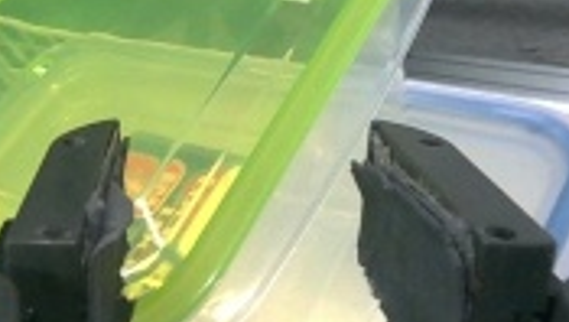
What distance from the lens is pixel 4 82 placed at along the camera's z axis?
224 millimetres

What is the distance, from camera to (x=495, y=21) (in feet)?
5.419

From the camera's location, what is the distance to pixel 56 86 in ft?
0.712

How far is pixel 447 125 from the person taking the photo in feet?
0.559

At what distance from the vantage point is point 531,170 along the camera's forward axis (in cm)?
15.7

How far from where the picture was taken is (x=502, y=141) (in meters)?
0.163

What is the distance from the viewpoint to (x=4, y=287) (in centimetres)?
6.7

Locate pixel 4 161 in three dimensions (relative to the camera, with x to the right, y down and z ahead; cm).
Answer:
(-8.6, 0.0, 20.7)

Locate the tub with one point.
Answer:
(147,60)

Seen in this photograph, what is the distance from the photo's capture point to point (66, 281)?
7.1cm
